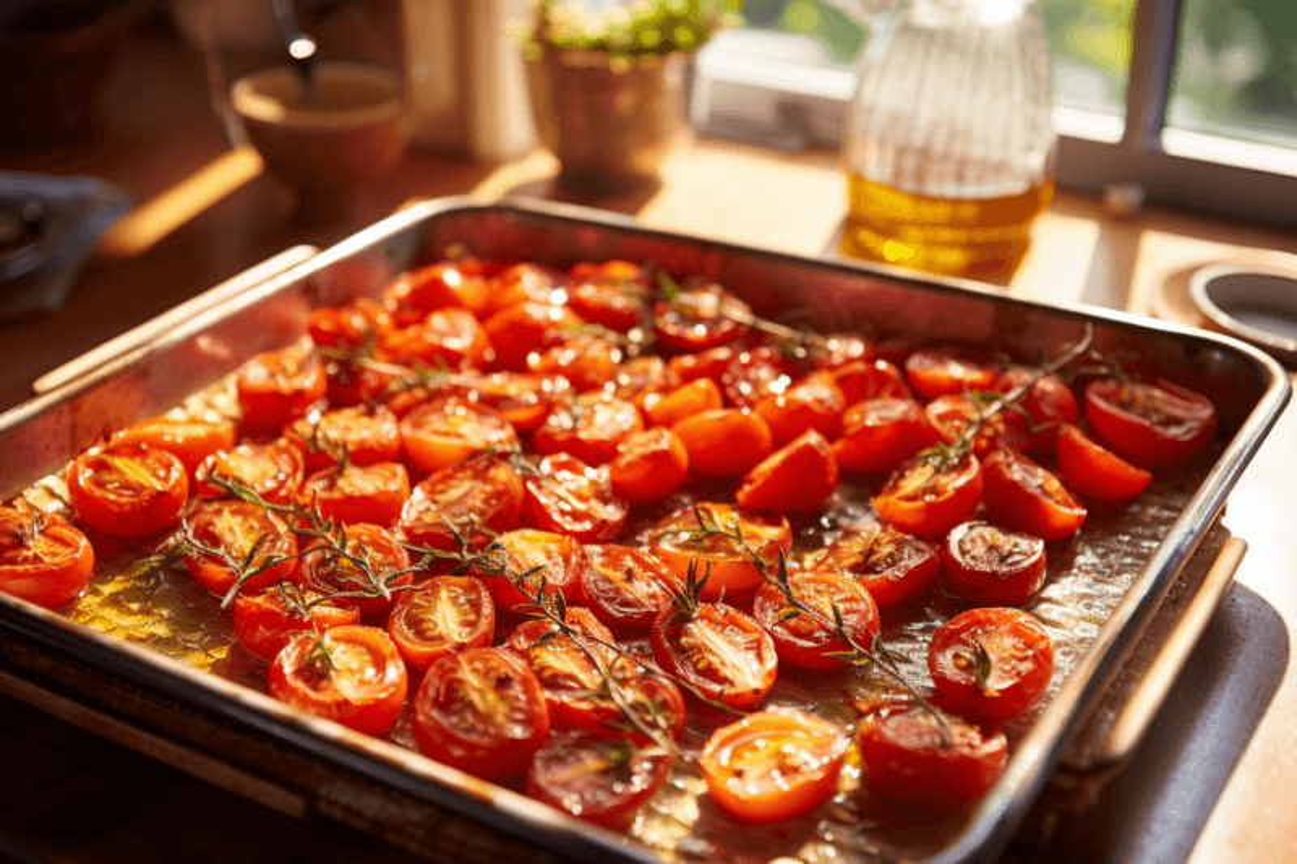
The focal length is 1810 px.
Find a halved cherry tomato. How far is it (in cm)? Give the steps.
Pixel: (597, 775)
Edges: (527, 774), (665, 778)
Span in the image = √((665 − 527)² + (778 − 774)²) = 138 px
True span ≈ 3.7 cm
Distance from the camera = focal length × true span ÷ span in the image = 1810 × 3.7 ÷ 138 = 48.5 cm
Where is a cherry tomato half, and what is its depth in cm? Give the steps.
Pixel: (774, 764)
Edges: (706, 778), (845, 749)
Span in the image = √((845 − 706)² + (778 − 749)²) = 142 px
True span ≈ 3.8 cm
Distance from the camera = focal length × true span ÷ span in the image = 1810 × 3.8 ÷ 142 = 48.4 cm
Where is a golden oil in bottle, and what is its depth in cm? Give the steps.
Pixel: (941, 229)
Edges: (845, 224), (1030, 232)
Span in the image = √((1030 − 845)² + (232 − 224)²) = 185 px
True span ≈ 7.4 cm
Distance from the camera = focal length × true span ÷ span in the image = 1810 × 7.4 ÷ 185 = 72.4 cm
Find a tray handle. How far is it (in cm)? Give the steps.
Pixel: (174, 320)
Edges: (31, 388), (316, 248)
Span in the image = √((316 − 31)² + (388 − 248)²) = 318 px
True span ≈ 11.1 cm
Distance from the camera = focal length × true span ÷ span in the image = 1810 × 11.1 ÷ 318 = 63.2 cm
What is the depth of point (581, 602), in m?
0.551
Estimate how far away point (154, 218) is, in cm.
79.6
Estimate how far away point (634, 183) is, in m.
0.822
